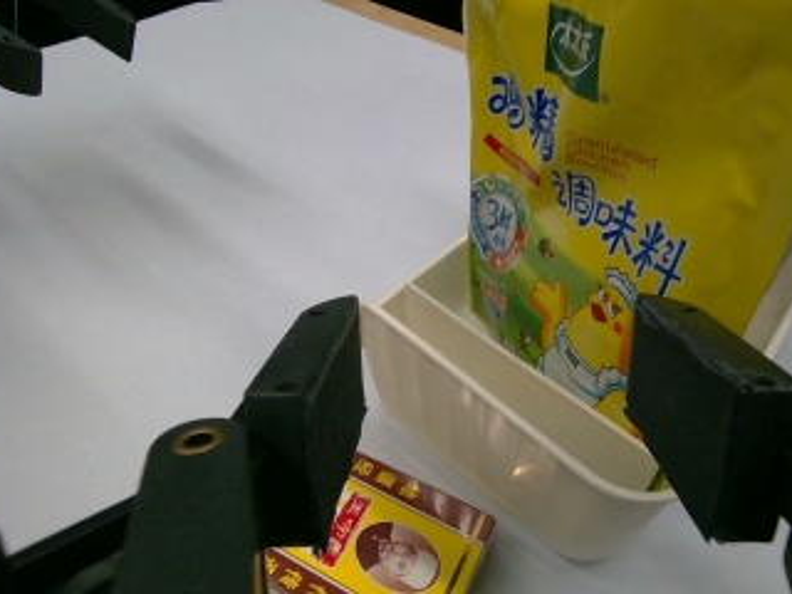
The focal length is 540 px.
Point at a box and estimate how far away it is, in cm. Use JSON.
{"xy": [550, 459], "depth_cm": 15.8}
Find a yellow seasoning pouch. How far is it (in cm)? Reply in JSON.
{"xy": [659, 107], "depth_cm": 13.5}
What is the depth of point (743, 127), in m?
0.120
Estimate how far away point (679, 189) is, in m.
0.139
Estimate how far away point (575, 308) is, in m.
0.189
